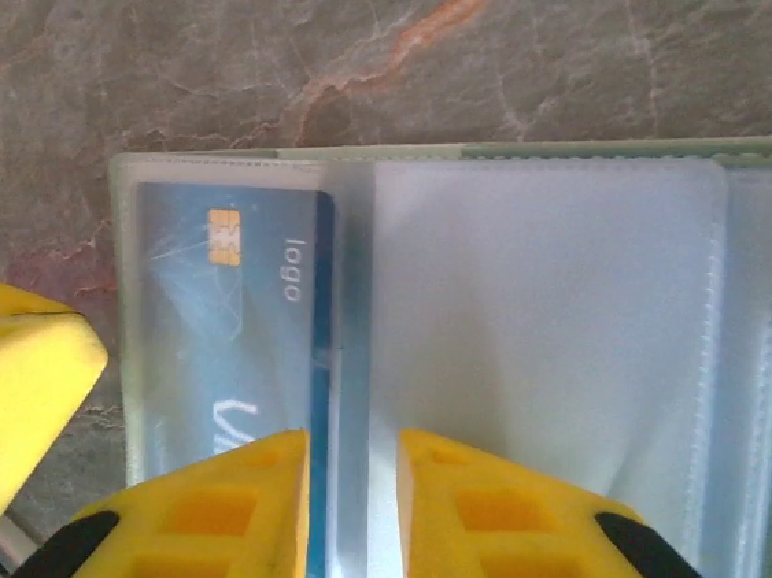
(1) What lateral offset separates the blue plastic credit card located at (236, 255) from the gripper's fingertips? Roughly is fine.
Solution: Looks like 0.03 meters to the left.
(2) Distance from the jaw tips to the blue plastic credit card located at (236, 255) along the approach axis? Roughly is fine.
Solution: Around 0.04 meters forward.
